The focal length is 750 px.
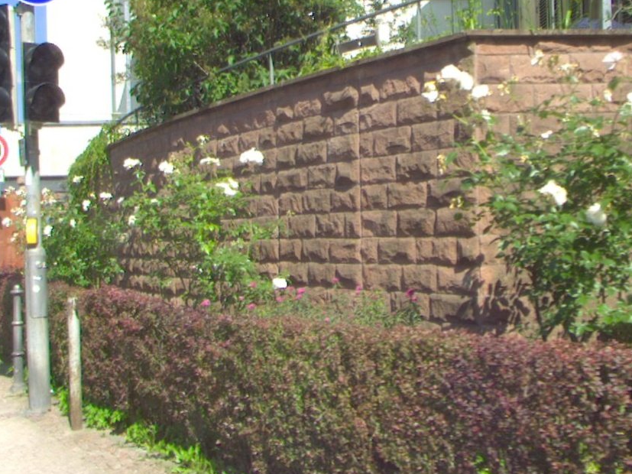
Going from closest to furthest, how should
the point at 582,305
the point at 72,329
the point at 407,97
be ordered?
the point at 582,305 < the point at 407,97 < the point at 72,329

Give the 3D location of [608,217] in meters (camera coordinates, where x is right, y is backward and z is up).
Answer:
(1.20, -3.07, 0.08)

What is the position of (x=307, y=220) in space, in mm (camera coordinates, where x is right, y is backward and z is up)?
(-64, -5901, 123)

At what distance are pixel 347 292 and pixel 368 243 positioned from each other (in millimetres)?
871

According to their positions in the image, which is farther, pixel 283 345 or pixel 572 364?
pixel 572 364

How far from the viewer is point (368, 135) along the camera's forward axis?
5357 millimetres

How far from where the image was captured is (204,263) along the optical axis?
6.35 metres

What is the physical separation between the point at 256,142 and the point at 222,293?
1.30 meters

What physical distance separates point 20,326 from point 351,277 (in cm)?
299

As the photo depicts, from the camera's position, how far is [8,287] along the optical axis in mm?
7330

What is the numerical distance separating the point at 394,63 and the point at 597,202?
2162mm

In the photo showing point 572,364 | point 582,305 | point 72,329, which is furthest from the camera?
point 72,329

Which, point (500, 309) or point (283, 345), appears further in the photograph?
point (500, 309)

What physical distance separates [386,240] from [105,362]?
6.94ft

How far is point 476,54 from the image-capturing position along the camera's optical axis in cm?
465

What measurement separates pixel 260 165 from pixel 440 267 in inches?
67.3

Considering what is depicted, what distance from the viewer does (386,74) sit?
5236 millimetres

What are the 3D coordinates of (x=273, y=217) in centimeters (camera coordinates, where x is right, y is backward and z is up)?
(-35, -628, 15)

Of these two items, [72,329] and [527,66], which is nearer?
[527,66]

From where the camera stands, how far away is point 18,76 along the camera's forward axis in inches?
225

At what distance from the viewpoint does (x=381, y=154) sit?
17.2 feet

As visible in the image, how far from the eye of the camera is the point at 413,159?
504cm

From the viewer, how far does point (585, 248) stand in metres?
3.06
